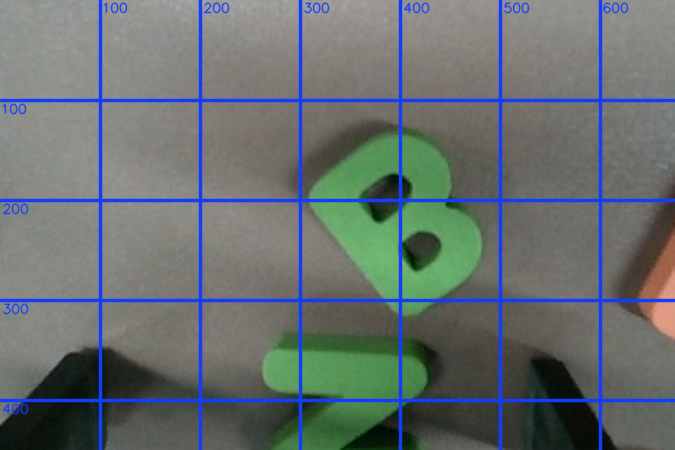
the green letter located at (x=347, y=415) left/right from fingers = Right: 8mm.
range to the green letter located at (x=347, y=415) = 137mm.
